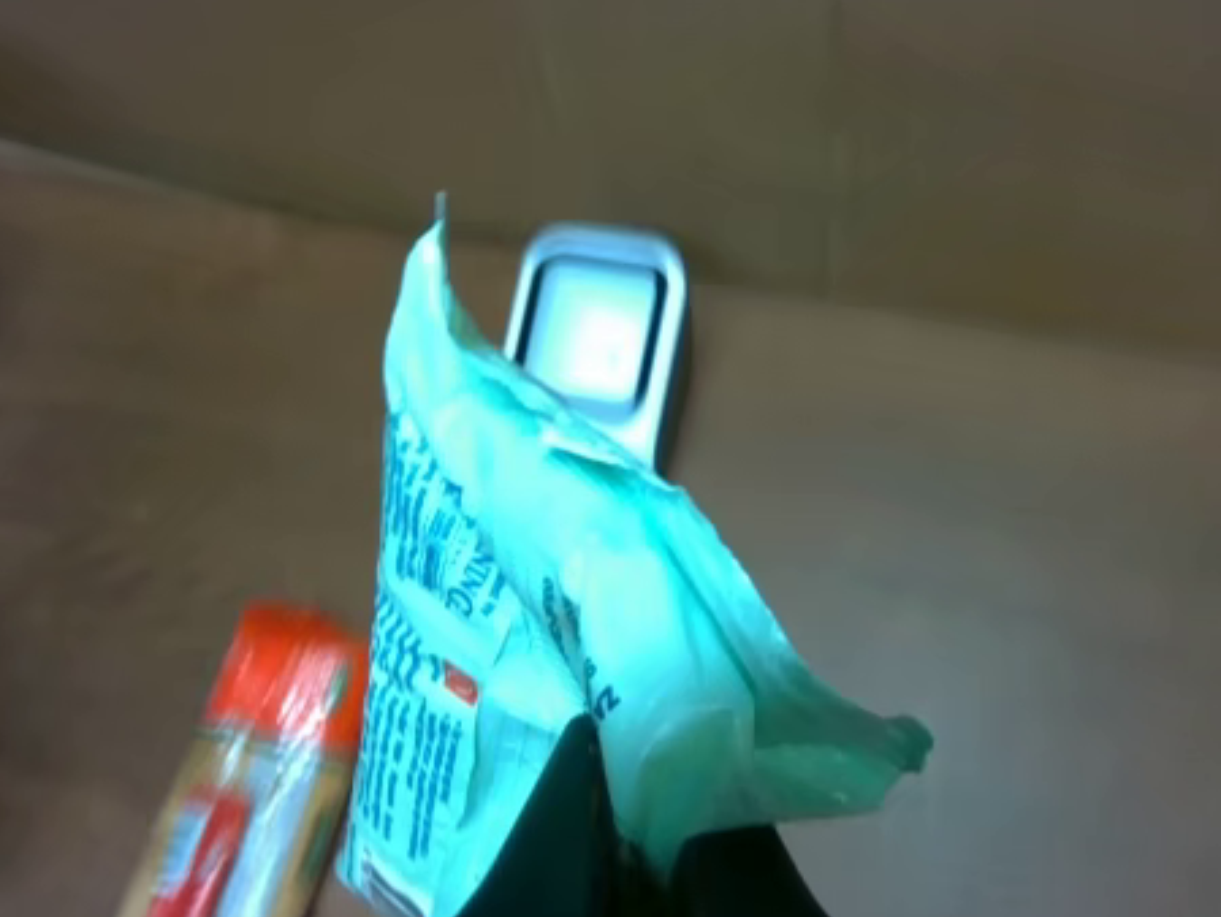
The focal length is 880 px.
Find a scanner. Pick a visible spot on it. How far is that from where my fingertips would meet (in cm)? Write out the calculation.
Where the fingertips would meet: pixel (658, 767), depth ≈ 9.5 cm
Scanner: pixel (598, 324), depth ≈ 44.4 cm
Ahead = object depth - fingertip depth = 44.4 - 9.5 = 34.9 cm
Right of the fingertips ≈ -3.1 cm
Down from the fingertips ≈ -9.5 cm
Distance = sqrt(ahead^2 + right^2 + down^2) = sqrt(34.9^2 + (-3.1)^2 + (-9.5)^2) = 36.3 cm
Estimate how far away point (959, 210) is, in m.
0.436
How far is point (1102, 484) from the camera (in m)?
0.447
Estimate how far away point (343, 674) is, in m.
0.432
